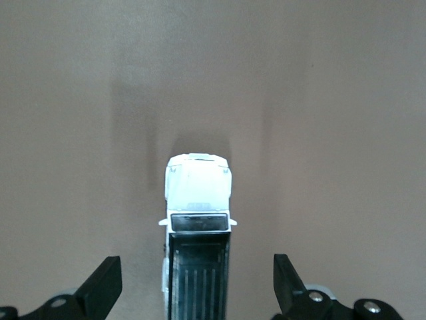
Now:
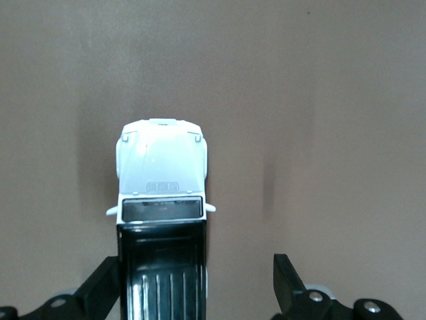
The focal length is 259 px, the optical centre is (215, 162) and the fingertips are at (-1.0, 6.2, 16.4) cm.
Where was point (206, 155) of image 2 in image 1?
[230, 181]
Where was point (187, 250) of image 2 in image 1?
[216, 253]
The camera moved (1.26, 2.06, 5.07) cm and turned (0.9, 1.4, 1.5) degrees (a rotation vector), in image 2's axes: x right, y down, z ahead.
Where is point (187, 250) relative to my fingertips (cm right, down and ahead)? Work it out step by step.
Same point in image 1: (216, 253)
Lens distortion: small
Corrected for the turn = (216, 253) rotated by (-0.9, -1.4, -1.5) degrees = (212, 258)
Shift in x = 212 - 187 = 25 px
Pixels from centre = 212 - 215 = -3 px
Depth = (focal length × move right - pixels from centre × move ahead) / shift = (259 × 1.26 - (-3) × 5.07) / 25 = (326.34 - (-15.21)) / 25 = 341.55 / 25 = 13.7 cm
Right of the camera = (x - centre x) × depth / focal length = (187 - 215) × 13.7 / 259 = -1.5 cm
Down from the camera = (y - centre y) × depth / focal length = (250 - 162) × 13.7 / 259 = 4.7 cm
Offset = (right, down, depth) - fingertips = (-1.5, 4.7, 13.7) - (-1.0, 6.2, 16.4) = (-0.5, -1.5, -2.7) cm
Between the fingers? no
